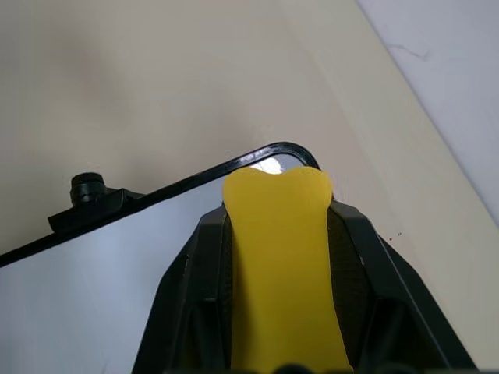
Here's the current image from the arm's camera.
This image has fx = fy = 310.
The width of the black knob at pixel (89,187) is 0.5 inches.
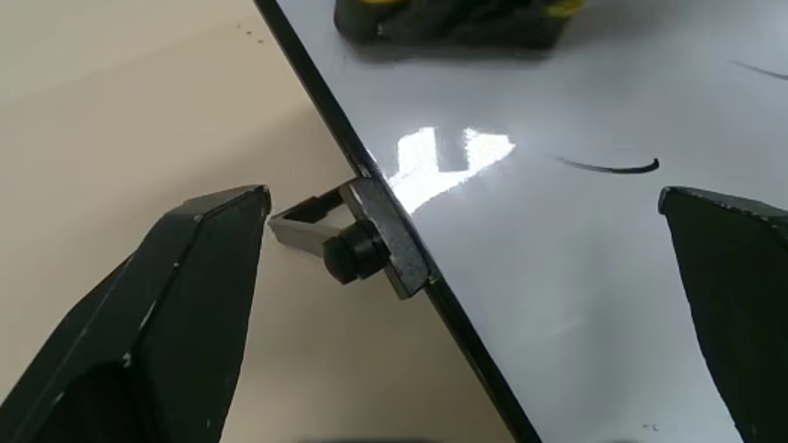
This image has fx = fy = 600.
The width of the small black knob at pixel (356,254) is 0.6 inches.
